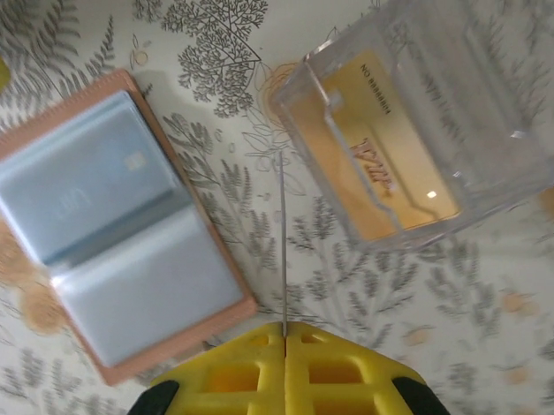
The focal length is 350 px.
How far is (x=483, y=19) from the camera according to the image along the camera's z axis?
0.193 m

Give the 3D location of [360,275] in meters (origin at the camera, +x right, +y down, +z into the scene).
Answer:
(0.051, 0.041, 0.207)

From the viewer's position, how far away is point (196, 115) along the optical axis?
19.9 cm

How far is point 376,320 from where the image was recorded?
21.0 cm

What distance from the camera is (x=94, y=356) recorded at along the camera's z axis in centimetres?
20.4

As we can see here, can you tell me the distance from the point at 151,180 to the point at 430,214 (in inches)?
5.74

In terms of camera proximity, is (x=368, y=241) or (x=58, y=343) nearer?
(x=368, y=241)

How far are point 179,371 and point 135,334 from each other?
15.6 centimetres

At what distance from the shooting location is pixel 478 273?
0.678 ft

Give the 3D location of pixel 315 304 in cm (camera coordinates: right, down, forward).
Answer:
(2.4, 5.9, 20.9)

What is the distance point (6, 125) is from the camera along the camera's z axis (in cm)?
20.0

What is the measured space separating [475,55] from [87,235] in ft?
0.797

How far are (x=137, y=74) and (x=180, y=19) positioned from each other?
3.9 centimetres

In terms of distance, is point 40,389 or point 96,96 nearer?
point 96,96

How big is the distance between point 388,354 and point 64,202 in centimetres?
21.1

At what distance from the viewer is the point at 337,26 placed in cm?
19.4

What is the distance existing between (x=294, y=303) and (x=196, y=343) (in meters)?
0.064

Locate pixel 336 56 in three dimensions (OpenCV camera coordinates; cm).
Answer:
(3.0, -7.5, 17.1)

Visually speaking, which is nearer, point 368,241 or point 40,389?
point 368,241

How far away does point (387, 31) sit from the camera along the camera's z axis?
0.194 meters

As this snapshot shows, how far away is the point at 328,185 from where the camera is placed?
7.95 inches
